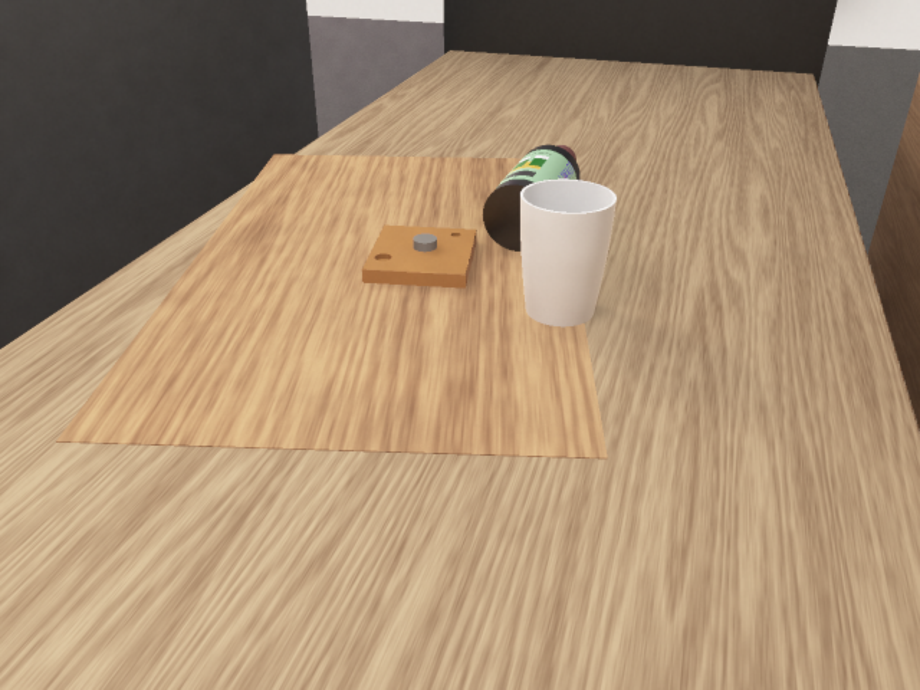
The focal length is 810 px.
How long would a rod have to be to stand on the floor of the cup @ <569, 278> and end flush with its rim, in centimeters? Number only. 8.8
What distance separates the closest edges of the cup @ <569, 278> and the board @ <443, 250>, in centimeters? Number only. 5.1
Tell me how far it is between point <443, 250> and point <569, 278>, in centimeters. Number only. 14.4
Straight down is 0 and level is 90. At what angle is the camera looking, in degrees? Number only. 59
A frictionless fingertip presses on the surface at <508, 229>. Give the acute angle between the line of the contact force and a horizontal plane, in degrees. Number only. 0
